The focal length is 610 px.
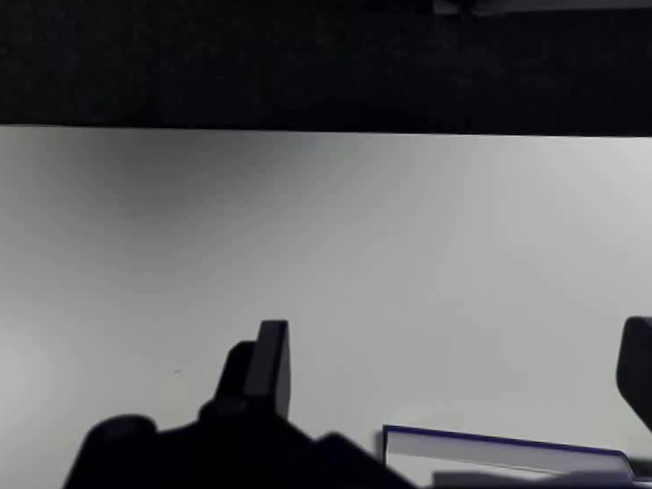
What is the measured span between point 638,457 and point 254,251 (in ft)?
1.240

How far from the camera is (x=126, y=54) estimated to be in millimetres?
1391

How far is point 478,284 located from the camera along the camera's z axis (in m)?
0.505

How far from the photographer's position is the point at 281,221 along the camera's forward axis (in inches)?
21.00

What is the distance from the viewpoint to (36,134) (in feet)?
1.859

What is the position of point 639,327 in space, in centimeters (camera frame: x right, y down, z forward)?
(7.8, 2.1, 14.9)

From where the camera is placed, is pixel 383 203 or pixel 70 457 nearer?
pixel 383 203

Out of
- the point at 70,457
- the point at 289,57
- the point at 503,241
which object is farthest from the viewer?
the point at 289,57

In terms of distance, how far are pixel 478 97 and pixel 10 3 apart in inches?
42.48

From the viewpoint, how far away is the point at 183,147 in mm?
535

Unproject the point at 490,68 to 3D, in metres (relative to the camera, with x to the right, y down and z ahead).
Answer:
(0.326, -0.347, 1.208)

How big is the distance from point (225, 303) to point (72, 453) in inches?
10.96

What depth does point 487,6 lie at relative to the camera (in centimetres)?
109.9

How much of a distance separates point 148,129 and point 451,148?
0.861 feet

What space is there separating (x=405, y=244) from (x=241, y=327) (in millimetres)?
179

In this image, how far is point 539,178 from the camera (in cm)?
47.1

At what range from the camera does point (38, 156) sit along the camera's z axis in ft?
1.878

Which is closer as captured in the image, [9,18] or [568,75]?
[568,75]

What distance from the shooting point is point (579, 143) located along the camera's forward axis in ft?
1.504

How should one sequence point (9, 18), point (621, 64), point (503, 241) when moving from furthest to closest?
1. point (9, 18)
2. point (621, 64)
3. point (503, 241)

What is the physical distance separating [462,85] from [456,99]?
2.9 centimetres

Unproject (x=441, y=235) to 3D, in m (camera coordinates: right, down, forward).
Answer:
(0.097, -0.007, 0.502)
